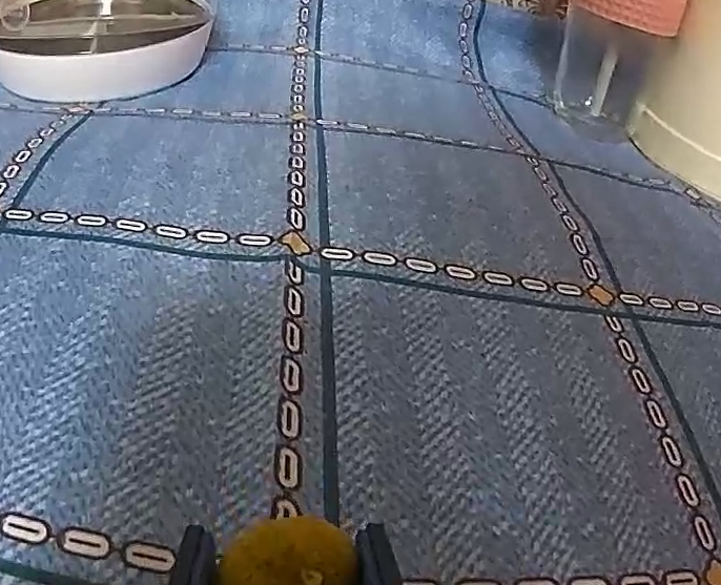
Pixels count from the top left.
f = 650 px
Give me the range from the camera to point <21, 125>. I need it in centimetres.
That's 29.1 cm.
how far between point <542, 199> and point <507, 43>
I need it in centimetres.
My estimate is 24.3 cm.
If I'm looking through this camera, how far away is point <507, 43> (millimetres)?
Around 492 mm.
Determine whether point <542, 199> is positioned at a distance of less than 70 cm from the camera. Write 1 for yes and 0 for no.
1
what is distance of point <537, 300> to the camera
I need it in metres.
0.242 m from the camera.
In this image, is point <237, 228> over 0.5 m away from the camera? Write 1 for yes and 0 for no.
0
